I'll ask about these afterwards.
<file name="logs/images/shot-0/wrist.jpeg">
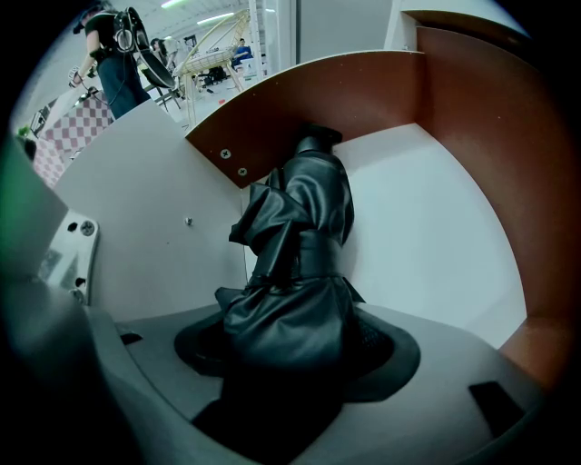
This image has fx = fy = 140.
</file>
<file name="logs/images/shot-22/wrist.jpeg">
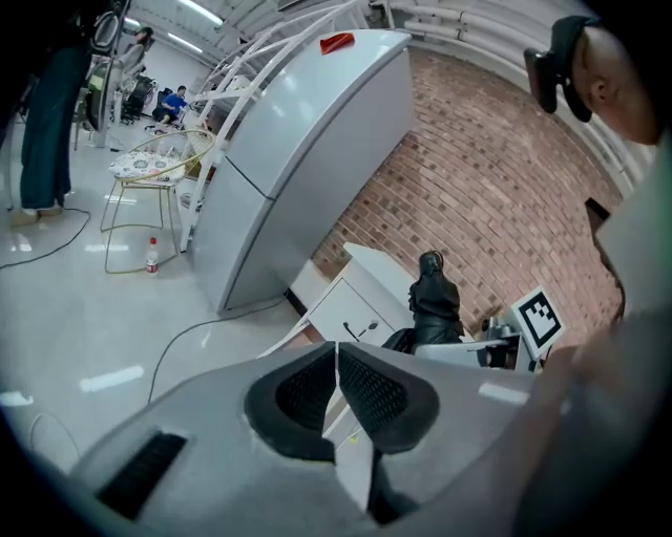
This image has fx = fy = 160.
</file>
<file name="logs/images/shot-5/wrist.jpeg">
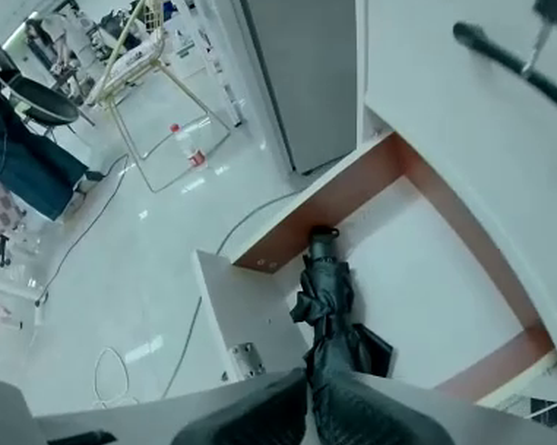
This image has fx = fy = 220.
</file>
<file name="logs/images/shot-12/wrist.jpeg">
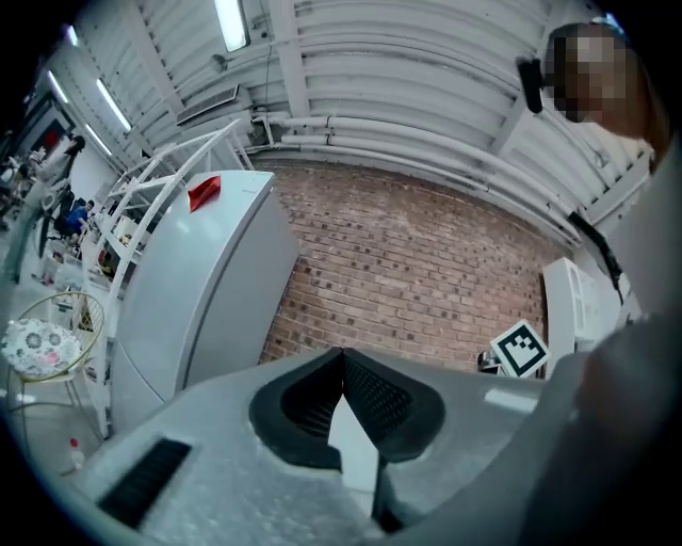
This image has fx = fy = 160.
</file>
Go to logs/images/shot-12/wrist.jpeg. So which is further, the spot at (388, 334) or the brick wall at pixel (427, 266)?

That would be the brick wall at pixel (427, 266).

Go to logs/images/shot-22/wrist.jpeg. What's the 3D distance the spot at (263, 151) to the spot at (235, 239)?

Estimated: 13.6 inches.

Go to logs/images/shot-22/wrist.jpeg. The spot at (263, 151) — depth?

18.5 inches, roughly.

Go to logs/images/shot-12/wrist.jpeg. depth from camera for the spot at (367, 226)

Approximately 45.3 inches.

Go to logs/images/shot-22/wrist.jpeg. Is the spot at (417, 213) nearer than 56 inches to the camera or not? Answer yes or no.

yes

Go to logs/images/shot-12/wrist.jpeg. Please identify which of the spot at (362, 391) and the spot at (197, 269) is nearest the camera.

The spot at (362, 391).

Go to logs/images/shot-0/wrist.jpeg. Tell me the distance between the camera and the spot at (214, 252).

About 4.2 inches.

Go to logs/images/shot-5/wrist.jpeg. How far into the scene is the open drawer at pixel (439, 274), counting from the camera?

9.3 inches or so.

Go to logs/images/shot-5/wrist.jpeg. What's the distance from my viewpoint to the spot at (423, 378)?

About 7.9 inches.

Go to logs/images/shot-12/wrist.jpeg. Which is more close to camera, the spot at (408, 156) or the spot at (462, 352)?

The spot at (462, 352) is nearer.

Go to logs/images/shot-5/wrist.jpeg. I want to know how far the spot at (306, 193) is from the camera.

The depth is 10.8 inches.

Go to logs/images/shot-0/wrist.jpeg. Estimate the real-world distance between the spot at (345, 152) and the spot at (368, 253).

Estimated: 4.7 inches.

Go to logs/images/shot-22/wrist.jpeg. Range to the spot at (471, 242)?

The camera is 27.6 inches from the spot at (471, 242).

